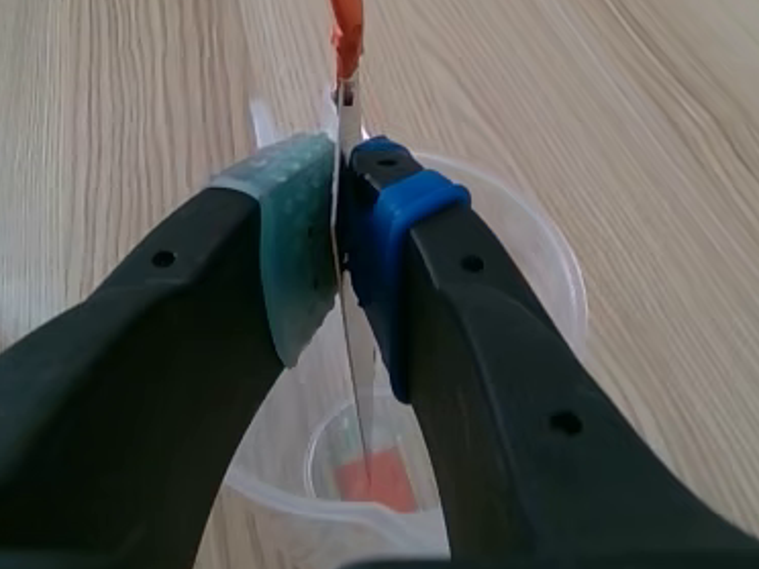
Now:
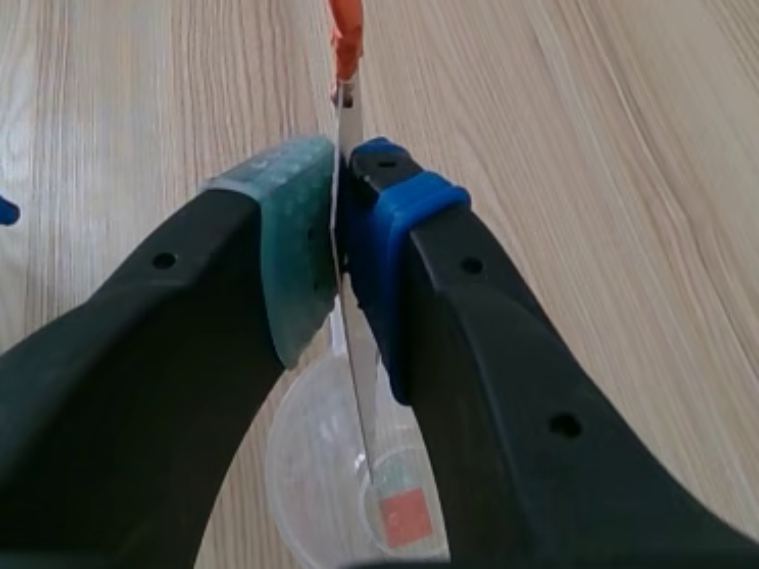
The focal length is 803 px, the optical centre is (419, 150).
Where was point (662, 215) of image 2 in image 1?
[681, 117]
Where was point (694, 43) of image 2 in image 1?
out of view
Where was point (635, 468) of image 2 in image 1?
on the gripper
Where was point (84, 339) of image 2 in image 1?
on the gripper
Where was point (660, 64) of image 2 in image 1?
out of view
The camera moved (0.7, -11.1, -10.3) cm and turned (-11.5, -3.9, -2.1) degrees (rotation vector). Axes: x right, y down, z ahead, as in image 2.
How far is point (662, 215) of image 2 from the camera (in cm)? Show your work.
Same point in image 1: (681, 117)
Lens distortion: small
With the camera's turn undone = (681, 117) rotated by (11.5, 3.9, 2.1) degrees = (756, -40)
Disparity in y = -40 - 215 = -255 px
Pixels from centre = -40 - 150 = -190 px
Depth = (focal length * move down - pixels from centre * move ahead) / disparity = (803 * (-11.1) - (-190) * (-10.3)) / (-255) = (-8913.3 - 1957) / (-255) = -10870.3 / (-255) = 42.6 cm
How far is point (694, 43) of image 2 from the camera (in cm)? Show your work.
Same point in image 1: out of view, so can't triangulate
Estimated depth: about 49.1 cm
